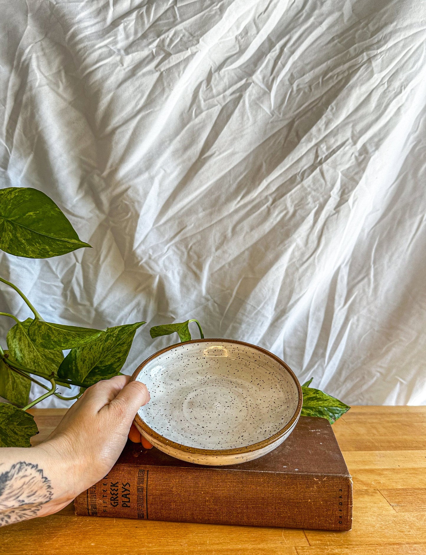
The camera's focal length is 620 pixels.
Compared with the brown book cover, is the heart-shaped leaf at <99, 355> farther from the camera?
yes
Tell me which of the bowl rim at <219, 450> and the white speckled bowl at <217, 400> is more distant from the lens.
The white speckled bowl is more distant.
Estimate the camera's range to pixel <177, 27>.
Close to 52.8 centimeters.
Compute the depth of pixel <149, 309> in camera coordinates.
Around 61.0 centimeters.
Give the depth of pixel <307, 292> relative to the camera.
It's 58.9 centimeters away.
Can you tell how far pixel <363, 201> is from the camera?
56.0 centimeters.
